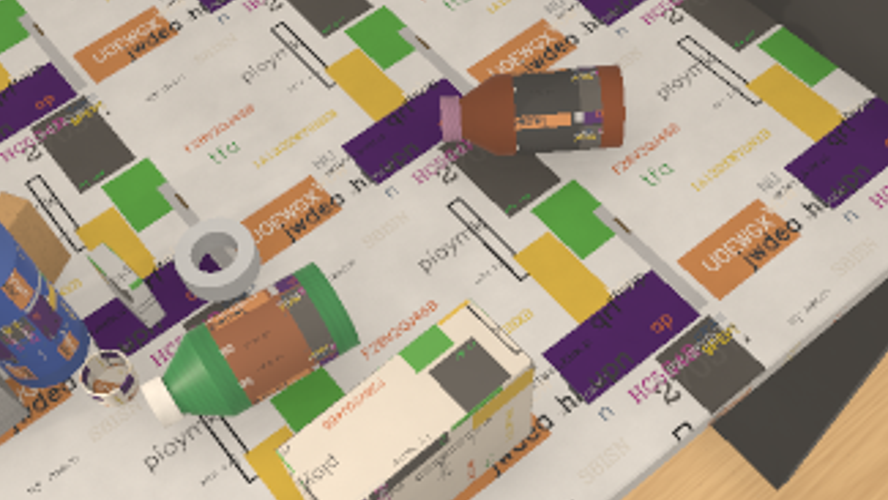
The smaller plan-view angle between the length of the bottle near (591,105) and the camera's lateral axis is 2°.
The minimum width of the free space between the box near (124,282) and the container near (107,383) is 2.8 cm.
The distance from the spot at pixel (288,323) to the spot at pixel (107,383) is 14.0 cm.
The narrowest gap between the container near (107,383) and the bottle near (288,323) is 1.8 cm.
